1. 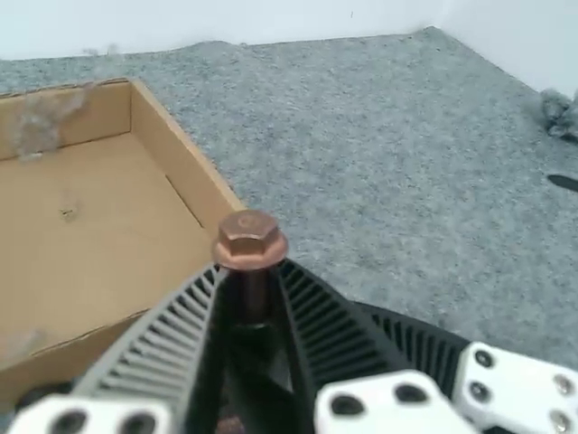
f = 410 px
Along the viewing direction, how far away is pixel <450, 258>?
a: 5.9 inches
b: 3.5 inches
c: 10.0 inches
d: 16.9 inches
c
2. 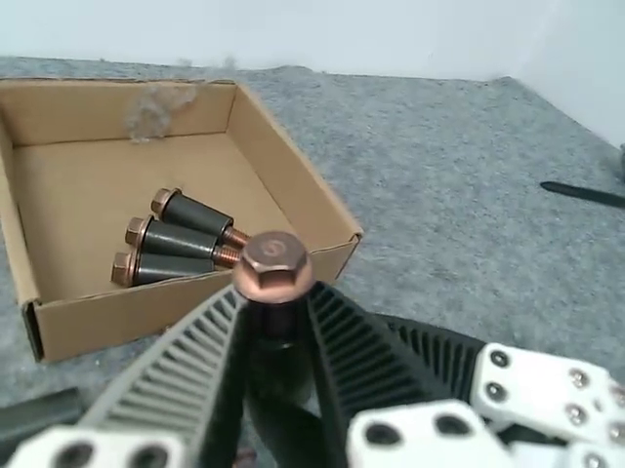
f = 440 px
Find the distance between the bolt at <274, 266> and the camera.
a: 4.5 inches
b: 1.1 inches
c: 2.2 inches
a
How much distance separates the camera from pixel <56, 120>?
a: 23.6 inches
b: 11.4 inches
b
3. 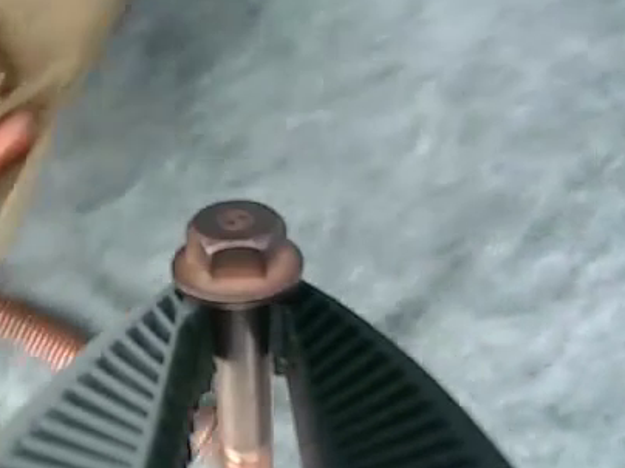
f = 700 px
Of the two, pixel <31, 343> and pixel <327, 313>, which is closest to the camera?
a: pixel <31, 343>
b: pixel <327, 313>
b
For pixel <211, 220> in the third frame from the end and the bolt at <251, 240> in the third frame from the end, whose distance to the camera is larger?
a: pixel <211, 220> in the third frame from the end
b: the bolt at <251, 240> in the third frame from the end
a
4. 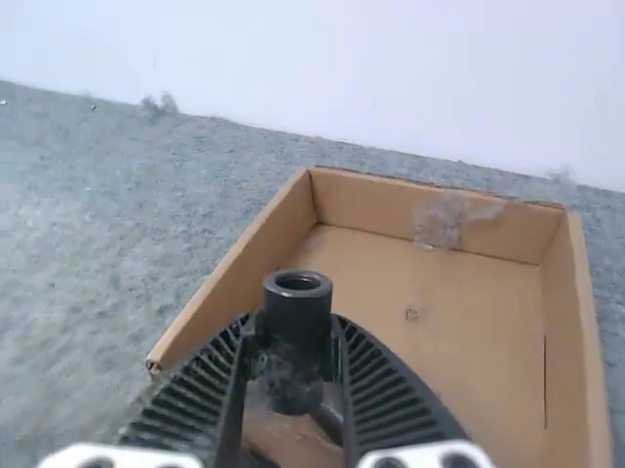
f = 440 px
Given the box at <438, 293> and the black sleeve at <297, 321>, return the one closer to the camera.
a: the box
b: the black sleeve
b
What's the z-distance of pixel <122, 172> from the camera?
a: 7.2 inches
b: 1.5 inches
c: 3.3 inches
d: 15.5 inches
d
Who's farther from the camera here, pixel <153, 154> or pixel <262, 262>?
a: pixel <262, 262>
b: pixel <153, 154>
b
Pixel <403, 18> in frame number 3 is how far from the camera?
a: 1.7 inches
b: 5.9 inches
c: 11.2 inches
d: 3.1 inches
b
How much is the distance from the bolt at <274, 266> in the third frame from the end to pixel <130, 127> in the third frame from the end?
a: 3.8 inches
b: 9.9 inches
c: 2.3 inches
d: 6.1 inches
b
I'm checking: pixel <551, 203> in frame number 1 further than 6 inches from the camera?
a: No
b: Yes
b
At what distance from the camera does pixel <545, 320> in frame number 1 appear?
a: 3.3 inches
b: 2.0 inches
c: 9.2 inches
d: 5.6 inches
c
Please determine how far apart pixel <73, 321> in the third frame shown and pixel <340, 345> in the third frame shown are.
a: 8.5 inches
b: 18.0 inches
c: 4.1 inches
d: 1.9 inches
c
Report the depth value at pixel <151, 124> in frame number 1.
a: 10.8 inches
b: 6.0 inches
a
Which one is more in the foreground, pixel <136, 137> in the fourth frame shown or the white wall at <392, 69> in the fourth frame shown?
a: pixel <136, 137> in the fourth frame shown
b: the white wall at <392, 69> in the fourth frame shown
b
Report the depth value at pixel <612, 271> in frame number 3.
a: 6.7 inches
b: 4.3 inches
a
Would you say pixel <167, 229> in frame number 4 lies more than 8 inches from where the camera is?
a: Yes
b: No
a
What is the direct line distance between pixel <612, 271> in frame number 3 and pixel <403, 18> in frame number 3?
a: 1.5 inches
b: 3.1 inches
b
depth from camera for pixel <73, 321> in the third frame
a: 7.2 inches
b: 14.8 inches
a
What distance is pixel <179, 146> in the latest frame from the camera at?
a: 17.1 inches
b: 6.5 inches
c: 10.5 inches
a
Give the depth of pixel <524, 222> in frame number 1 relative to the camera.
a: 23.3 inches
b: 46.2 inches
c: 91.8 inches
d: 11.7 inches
d
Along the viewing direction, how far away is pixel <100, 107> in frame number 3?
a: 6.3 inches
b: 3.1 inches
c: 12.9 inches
a
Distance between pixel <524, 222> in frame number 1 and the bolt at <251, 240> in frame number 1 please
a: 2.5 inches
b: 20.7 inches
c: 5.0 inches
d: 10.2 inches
d
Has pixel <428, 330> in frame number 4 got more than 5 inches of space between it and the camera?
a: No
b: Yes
b
